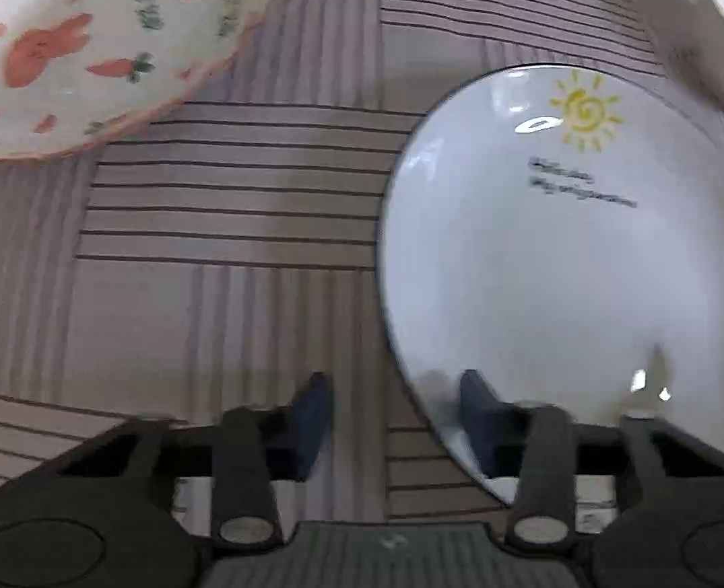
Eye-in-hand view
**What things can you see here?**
A white plate with a sun design, a patterned dish, a striped cloth and a black gripper.

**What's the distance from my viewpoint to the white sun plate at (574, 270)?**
about 19.6 centimeters

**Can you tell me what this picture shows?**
A black gripper is held over a striped cloth with a white plate bearing a yellow sun on the right and part of a dish with orange and green designs at the upper left.

